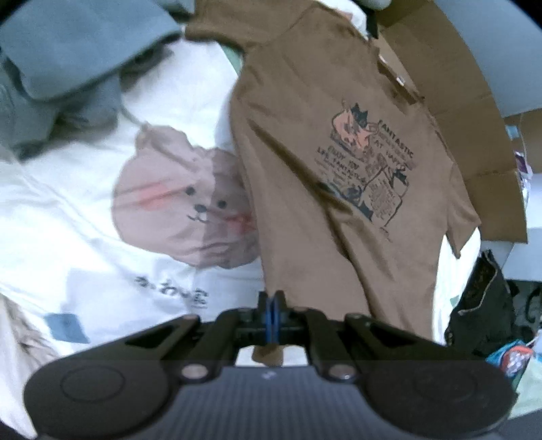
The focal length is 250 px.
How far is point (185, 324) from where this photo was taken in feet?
0.282

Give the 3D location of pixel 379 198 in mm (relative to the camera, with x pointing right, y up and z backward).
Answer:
(182, 63, -404)

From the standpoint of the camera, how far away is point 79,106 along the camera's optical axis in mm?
173

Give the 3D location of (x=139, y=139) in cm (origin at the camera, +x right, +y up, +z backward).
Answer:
(-16.0, 11.5, -25.7)

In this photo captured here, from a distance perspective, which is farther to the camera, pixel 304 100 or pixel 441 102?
pixel 441 102

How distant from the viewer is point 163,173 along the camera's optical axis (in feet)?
0.895

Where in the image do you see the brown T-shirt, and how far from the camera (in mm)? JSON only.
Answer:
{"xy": [322, 169], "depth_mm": 355}

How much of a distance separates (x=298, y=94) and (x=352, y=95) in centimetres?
12.0

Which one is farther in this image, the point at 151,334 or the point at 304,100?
the point at 304,100

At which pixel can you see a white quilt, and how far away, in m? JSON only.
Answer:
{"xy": [85, 237], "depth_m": 0.222}

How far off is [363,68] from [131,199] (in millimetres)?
470

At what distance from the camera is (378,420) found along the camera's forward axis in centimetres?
3.9

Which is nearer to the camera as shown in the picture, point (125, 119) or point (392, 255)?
point (125, 119)

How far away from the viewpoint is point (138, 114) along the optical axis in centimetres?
25.2

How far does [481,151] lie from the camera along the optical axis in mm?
504

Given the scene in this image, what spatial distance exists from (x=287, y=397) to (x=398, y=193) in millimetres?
456

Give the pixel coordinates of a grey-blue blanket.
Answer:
(68,51)

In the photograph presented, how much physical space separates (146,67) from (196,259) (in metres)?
0.266

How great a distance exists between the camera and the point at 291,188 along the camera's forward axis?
342 millimetres

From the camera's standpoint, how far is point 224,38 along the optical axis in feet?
0.912
